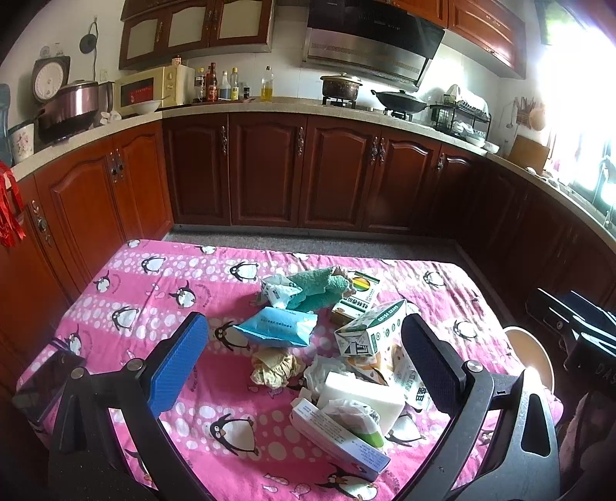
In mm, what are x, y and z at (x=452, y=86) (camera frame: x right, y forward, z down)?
(1156, 1249, -1308)

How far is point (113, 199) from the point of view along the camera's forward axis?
72.3 cm

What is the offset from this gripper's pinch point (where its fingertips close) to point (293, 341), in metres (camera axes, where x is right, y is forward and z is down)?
(-0.012, 0.114, 0.061)

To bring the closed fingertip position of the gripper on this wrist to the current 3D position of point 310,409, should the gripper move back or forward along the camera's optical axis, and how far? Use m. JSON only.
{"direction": "forward", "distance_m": 0.065}

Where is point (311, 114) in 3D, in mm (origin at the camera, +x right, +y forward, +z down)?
(33, 1049, -693)

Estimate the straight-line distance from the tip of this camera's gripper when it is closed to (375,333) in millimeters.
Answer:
156

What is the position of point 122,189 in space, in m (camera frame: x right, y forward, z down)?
(-0.791, 0.776, -0.275)

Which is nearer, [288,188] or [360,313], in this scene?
[360,313]

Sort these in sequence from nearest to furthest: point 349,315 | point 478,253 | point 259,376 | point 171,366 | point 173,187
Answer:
point 171,366 < point 259,376 < point 349,315 < point 173,187 < point 478,253

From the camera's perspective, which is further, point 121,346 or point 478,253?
point 478,253

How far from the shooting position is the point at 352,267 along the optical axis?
463 millimetres

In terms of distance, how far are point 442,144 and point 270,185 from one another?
1.058 meters

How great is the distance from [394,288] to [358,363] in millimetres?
209

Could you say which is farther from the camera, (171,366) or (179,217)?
(179,217)

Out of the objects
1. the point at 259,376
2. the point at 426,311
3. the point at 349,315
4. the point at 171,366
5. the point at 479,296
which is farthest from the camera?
the point at 479,296

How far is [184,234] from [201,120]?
0.711 m

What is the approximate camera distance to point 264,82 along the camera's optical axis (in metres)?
1.216

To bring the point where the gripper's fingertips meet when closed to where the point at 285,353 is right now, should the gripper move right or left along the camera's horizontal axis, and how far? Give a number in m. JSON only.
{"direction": "left", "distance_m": 0.022}

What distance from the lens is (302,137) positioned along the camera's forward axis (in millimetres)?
1120

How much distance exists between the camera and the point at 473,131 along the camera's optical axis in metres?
1.351

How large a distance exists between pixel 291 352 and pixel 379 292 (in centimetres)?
19.8

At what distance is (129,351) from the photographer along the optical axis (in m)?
0.251

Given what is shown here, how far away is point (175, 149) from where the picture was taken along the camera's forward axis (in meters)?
1.083

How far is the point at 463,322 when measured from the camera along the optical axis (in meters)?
0.354

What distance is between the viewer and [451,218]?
1.452 metres

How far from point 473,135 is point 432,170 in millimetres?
626

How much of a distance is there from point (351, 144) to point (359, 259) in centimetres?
89.6
